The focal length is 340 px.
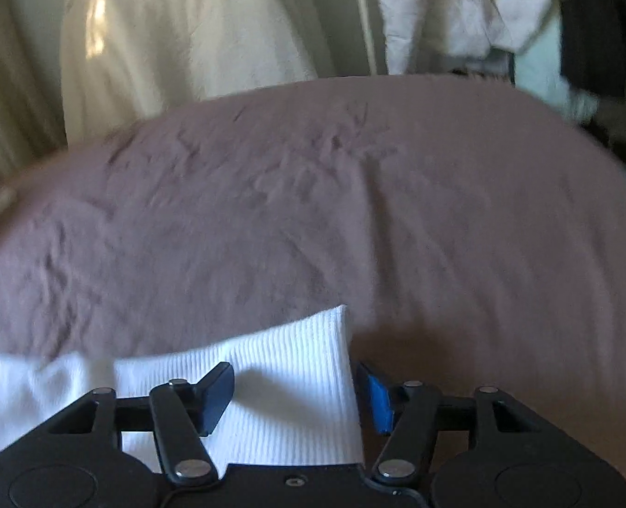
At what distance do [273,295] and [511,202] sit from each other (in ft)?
0.642

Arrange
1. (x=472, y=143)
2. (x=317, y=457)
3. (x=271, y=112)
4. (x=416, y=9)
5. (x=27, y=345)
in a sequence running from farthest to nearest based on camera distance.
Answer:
1. (x=416, y=9)
2. (x=271, y=112)
3. (x=472, y=143)
4. (x=27, y=345)
5. (x=317, y=457)

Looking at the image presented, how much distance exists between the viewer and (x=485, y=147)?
31.1cm

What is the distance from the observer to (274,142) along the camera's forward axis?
0.381m

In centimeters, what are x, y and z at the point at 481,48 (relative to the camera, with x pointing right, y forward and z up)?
(44.4, 71.9, 55.1)

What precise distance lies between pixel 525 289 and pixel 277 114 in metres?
0.388

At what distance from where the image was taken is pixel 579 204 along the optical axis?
0.231 metres

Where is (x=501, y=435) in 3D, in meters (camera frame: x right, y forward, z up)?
(0.042, 0.060, -0.038)

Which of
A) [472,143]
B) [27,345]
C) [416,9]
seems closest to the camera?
[27,345]

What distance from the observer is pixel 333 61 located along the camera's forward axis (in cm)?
90.8

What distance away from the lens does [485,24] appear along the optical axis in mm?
655

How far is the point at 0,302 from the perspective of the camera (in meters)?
0.263

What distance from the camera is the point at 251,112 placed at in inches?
19.16

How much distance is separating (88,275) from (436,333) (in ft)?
0.917

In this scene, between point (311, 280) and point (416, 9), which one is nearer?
point (311, 280)

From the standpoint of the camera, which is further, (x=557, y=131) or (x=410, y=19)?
(x=410, y=19)

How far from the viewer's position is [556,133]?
32.7cm

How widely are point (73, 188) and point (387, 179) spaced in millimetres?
441

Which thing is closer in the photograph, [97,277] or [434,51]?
[97,277]

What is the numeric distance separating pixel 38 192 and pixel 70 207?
0.631 ft

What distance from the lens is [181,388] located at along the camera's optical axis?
0.094 m

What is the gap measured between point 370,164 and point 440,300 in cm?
16.4

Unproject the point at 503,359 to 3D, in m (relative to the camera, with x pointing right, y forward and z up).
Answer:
(0.099, 0.154, -0.051)
